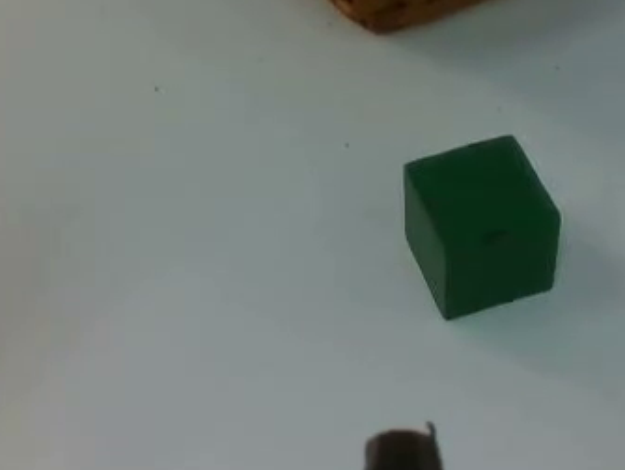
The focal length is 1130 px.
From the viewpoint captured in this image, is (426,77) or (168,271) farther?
(426,77)

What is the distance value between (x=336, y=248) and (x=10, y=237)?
14.9 centimetres

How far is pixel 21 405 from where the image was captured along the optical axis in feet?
1.516

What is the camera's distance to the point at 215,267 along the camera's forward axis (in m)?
0.498

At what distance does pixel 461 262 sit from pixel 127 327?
5.68 inches

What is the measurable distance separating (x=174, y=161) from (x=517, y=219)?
18.0 cm

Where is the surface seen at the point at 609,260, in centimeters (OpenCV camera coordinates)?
(12.6, 1.1, 48.4)

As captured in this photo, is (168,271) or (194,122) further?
(194,122)

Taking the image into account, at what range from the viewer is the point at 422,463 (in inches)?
4.24

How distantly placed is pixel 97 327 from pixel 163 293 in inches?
1.21

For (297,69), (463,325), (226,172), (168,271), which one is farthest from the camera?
(297,69)

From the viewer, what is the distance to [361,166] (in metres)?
0.529

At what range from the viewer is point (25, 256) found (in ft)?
1.676

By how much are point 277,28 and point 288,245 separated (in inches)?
5.83

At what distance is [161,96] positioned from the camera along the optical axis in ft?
1.872

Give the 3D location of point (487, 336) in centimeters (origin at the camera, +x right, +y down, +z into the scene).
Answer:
(7.2, 4.2, 46.4)

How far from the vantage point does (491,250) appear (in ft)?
1.447

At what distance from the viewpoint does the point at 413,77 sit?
0.565m

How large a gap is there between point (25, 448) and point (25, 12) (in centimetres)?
27.1

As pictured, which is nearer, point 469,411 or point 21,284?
point 469,411

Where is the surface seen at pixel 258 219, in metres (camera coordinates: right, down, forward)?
(-0.024, -0.007, 0.513)

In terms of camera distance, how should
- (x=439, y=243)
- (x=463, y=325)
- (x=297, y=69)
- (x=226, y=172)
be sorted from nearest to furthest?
1. (x=439, y=243)
2. (x=463, y=325)
3. (x=226, y=172)
4. (x=297, y=69)

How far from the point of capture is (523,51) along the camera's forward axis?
1.874 feet
